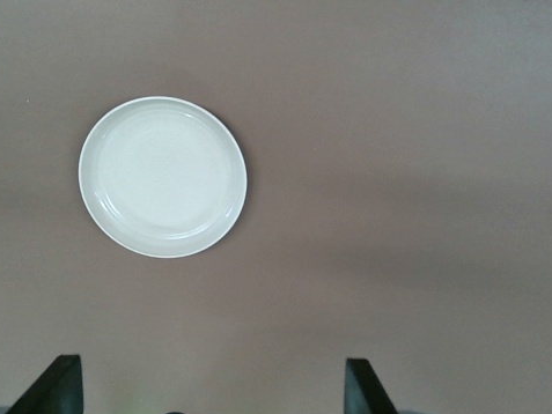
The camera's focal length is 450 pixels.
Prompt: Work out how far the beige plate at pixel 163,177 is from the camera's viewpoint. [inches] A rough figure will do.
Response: About 21 in

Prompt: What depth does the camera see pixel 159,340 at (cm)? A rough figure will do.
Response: About 63 cm

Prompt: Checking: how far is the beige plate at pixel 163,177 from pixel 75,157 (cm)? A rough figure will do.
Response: About 11 cm

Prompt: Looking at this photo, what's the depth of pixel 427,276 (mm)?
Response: About 613 mm

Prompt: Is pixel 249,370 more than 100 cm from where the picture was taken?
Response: No

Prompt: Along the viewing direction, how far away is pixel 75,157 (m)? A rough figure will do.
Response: About 0.53 m

